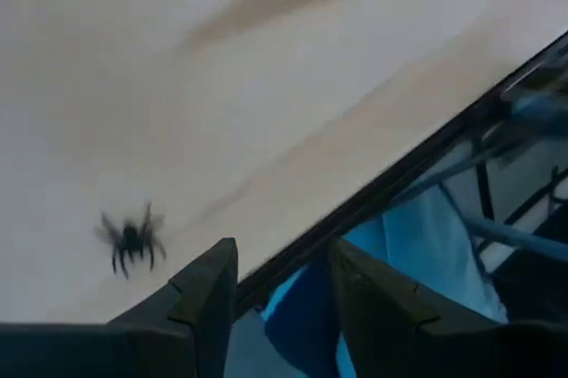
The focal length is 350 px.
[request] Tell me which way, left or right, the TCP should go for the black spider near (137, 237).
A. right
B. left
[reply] B.
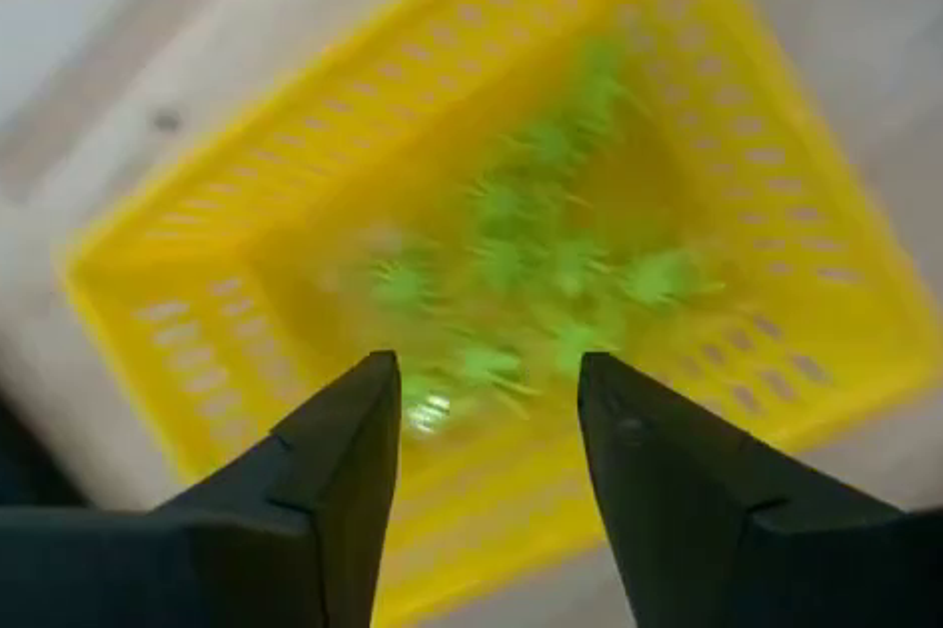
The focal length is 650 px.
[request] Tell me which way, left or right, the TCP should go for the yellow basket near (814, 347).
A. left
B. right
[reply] B.
